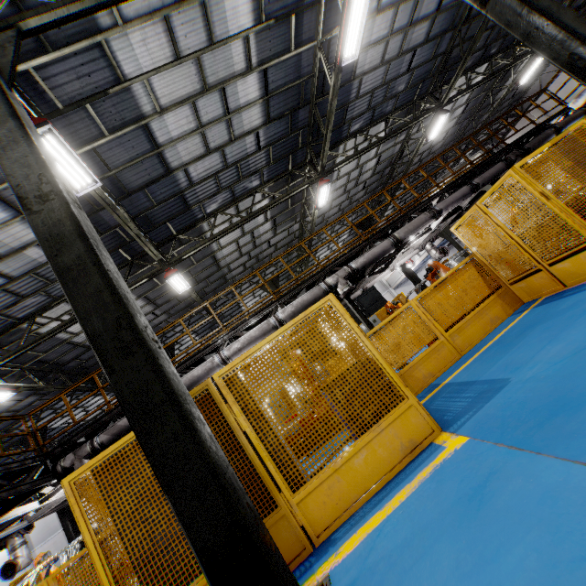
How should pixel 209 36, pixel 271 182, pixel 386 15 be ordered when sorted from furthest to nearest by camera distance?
pixel 271 182, pixel 386 15, pixel 209 36

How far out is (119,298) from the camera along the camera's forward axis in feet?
9.29

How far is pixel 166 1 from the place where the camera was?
6035mm

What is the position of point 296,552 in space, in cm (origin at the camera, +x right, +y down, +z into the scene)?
(4, 287, 324)

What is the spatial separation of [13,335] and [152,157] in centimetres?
878

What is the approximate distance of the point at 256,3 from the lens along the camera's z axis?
7.06 meters

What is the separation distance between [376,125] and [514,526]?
16.3m

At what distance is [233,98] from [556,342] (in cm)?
958

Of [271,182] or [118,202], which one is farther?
[271,182]

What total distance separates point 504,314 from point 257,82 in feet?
29.9

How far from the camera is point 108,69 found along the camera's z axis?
250 inches

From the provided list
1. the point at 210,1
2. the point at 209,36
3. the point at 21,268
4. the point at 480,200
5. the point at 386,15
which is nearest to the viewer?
the point at 480,200

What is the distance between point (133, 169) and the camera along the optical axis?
8.57m

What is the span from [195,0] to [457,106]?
18.2m

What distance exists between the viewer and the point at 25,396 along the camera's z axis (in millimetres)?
14898

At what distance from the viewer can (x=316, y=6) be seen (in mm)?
8008

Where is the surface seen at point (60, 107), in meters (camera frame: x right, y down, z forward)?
(-5.01, -4.00, 6.32)

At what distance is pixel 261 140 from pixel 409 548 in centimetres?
1149

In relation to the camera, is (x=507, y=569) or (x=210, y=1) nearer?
(x=507, y=569)

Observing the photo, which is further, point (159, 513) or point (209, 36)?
point (209, 36)

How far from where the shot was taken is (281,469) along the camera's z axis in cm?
350

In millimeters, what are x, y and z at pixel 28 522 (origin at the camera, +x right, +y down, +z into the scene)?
(-9952, 8642, 11039)

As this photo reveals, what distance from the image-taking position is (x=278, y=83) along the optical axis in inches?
363
